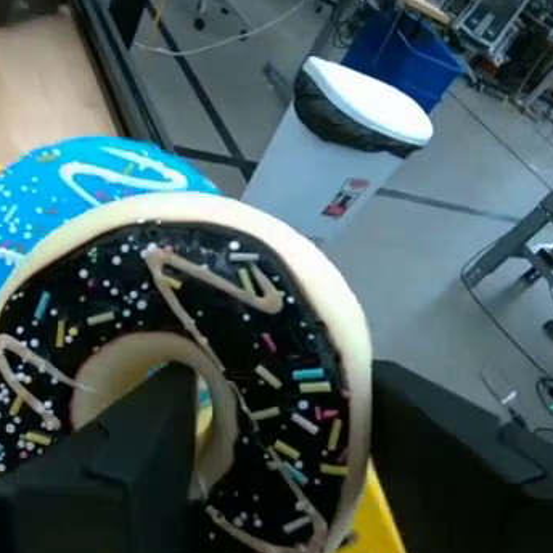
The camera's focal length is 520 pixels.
Q1. Pushing the doughnut @ (177, 278) in a straight line until it touches the blue-frosted donut @ (84, 172): which way does the doughnut @ (177, 278) travel in the camera's view, right or left?
A) right
B) left
A1. B) left

Q2. In Hebrew reading order, which of the doughnut @ (177, 278) or the blue-frosted donut @ (84, 172) would be read first?
A) the doughnut
B) the blue-frosted donut
A2. A) the doughnut

Q3. Which has less clearance from the photo's top edge, the doughnut @ (177, 278) or the blue-frosted donut @ (84, 172)?
A) the blue-frosted donut
B) the doughnut
A3. A) the blue-frosted donut

